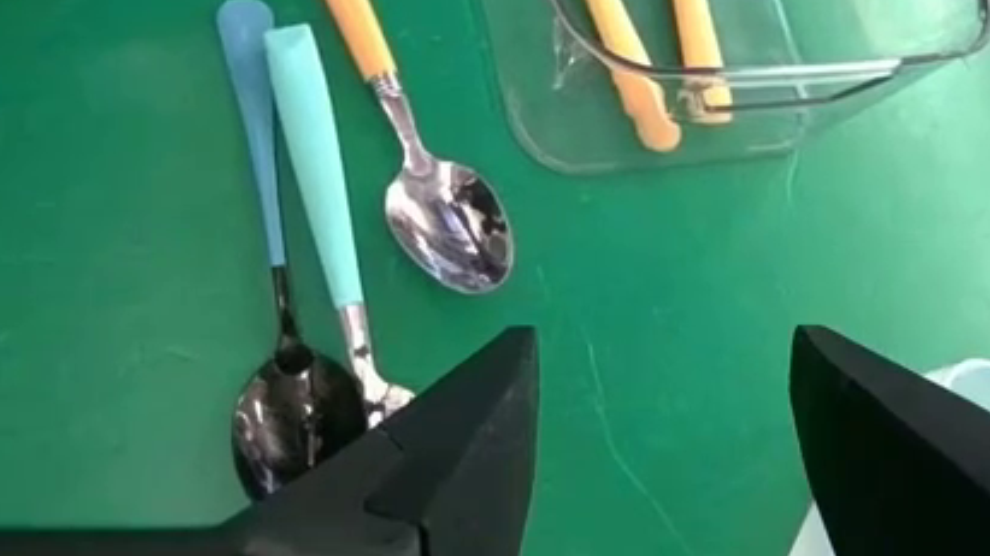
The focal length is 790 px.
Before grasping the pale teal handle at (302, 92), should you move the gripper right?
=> No
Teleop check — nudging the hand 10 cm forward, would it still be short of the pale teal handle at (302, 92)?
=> Yes
